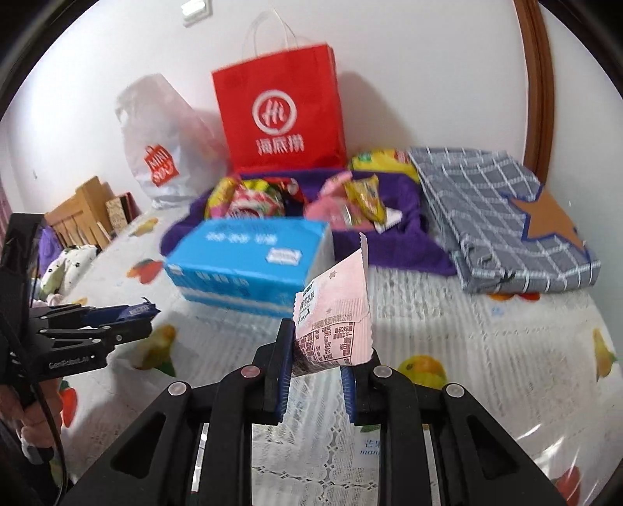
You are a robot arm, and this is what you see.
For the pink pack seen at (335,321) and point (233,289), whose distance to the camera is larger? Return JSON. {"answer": "point (233,289)"}
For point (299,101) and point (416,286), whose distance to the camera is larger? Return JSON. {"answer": "point (299,101)"}
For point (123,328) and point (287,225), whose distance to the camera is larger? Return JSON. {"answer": "point (287,225)"}
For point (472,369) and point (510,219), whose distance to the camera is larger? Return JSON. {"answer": "point (510,219)"}
